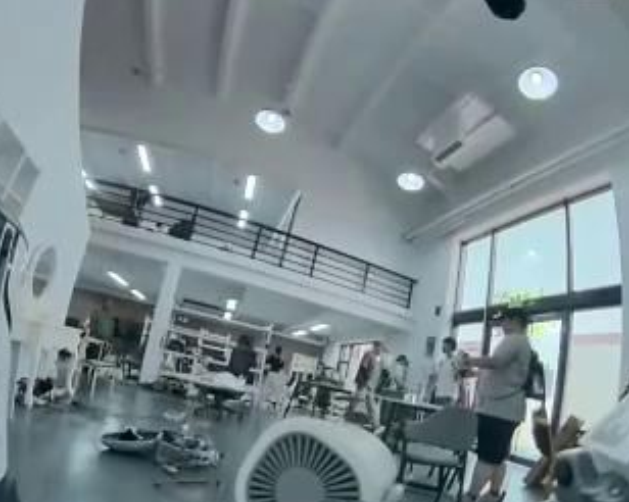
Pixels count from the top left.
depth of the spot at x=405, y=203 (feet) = 23
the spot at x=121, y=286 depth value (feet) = 22
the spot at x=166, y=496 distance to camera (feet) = 4
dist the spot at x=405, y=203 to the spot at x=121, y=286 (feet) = 23
